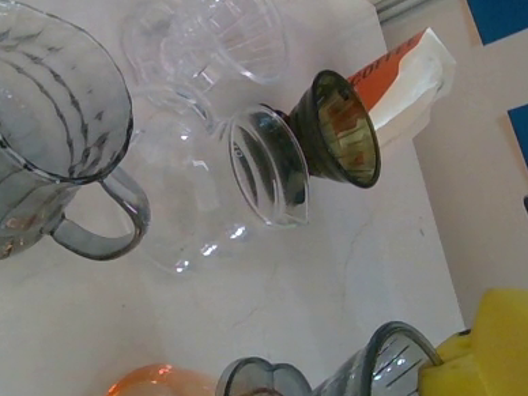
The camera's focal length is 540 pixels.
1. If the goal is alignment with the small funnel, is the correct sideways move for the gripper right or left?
right
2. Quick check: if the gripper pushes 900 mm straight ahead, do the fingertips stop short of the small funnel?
no
